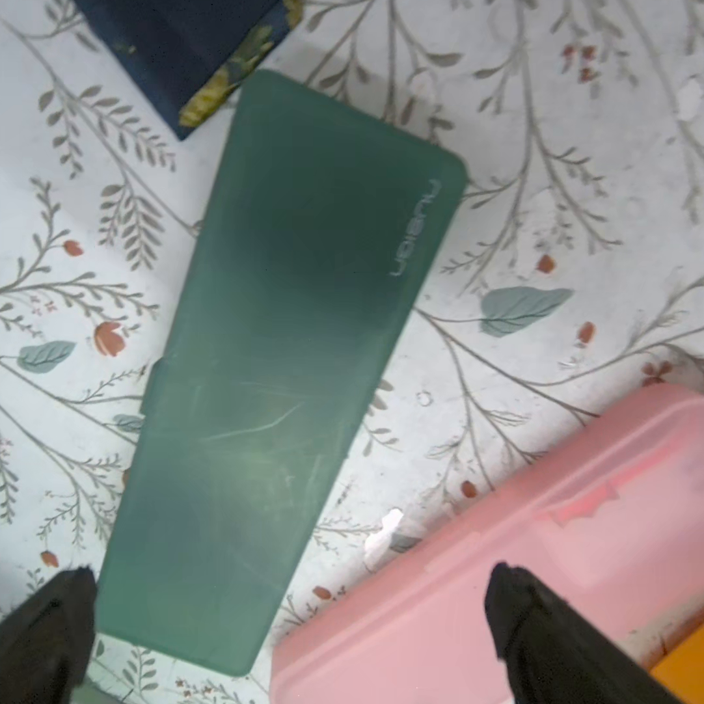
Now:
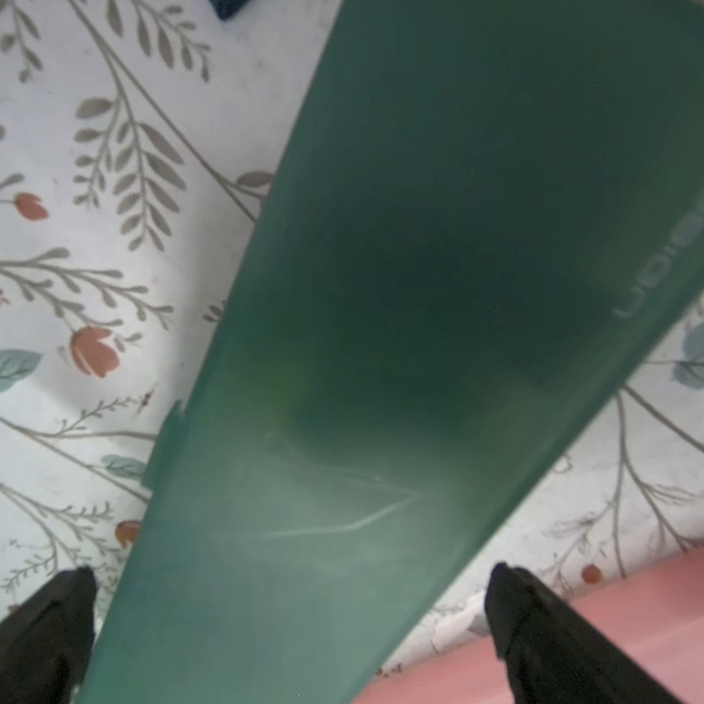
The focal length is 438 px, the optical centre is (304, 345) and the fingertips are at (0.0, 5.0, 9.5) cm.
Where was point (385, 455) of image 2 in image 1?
[284, 374]
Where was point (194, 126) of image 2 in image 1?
[167, 196]
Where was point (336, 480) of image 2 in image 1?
[255, 391]
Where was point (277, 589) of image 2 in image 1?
[226, 476]
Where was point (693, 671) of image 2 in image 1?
[538, 546]
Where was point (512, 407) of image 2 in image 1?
[350, 336]
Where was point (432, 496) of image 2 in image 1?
[315, 400]
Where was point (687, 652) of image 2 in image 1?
[528, 531]
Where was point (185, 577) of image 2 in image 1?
[167, 475]
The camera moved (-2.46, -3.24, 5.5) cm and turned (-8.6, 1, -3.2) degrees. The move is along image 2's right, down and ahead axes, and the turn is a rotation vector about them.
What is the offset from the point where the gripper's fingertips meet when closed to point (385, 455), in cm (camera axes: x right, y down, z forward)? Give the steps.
Same point in image 1: (284, 374)
Lens distortion: small
Corrected for the turn = (284, 374) rotated by (8.6, -1, 3.2) degrees = (277, 307)
Disparity in y = 307 - 455 = -148 px
Pixels from centre = 307 - 345 = -38 px
Depth = (focal length · move down - pixels from centre · move ahead) / disparity = (438 · (-3.24) - (-38) · 5.5) / (-148) = (-1419.12 - (-209)) / (-148) = -1210.12 / (-148) = 8.2 cm
Right of the camera ≈ 1.5 cm
Down from the camera ≈ 1.9 cm
Offset = (right, down, depth) - fingertips = (1.5, 1.9, 8.2) - (0.0, 5.0, 9.5) = (1.5, -3.1, -1.3) cm
Is that point where the fingertips would close? no
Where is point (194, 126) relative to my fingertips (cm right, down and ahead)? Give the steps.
Same point in image 1: (167, 196)
Lens distortion: small
Corrected for the turn = (167, 196) rotated by (8.6, -1, 3.2) degrees = (160, 109)
Disparity in x = 160 - 194 = -34 px
Pixels from centre = 160 - 304 = -144 px
Depth = (focal length · move right - pixels from centre · move ahead) / disparity = (438 · (-2.46) - (-144) · 5.5) / (-34) = (-1077.48 - (-792)) / (-34) = -285.48 / (-34) = 8.4 cm
Right of the camera ≈ -2.1 cm
Down from the camera ≈ -4.0 cm
Offset = (right, down, depth) - fingertips = (-2.1, -4.0, 8.4) - (0.0, 5.0, 9.5) = (-2.1, -9.0, -1.1) cm
Is that point where the fingertips would close? no
